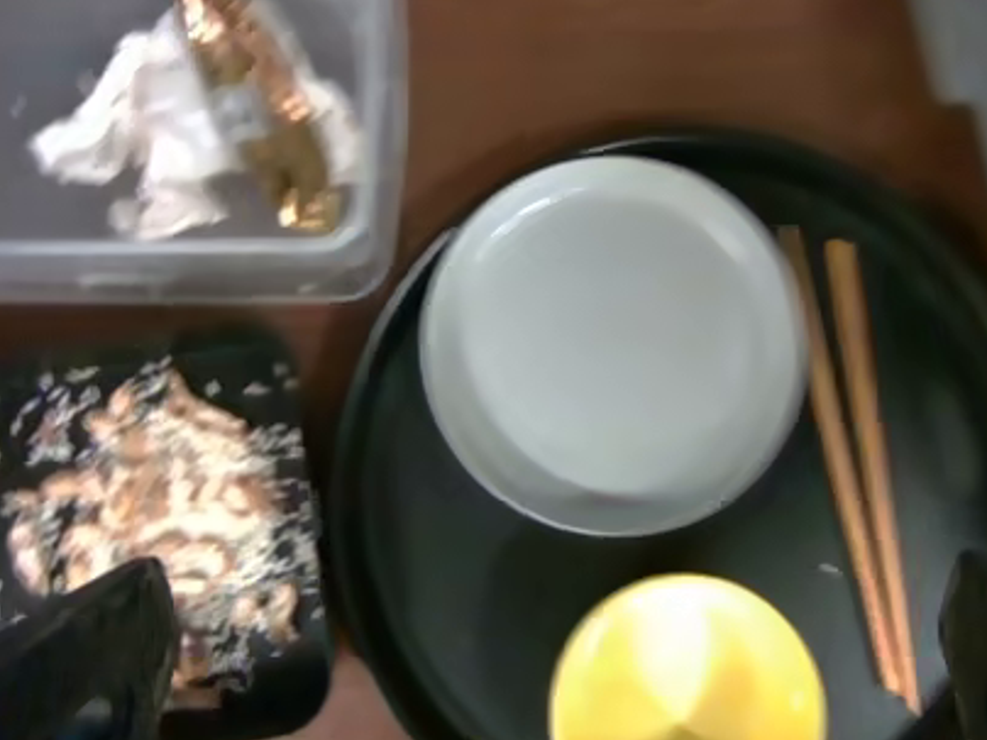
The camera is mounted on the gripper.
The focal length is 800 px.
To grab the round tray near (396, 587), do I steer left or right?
left

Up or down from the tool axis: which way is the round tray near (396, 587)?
down

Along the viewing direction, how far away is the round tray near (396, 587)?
approx. 386 mm

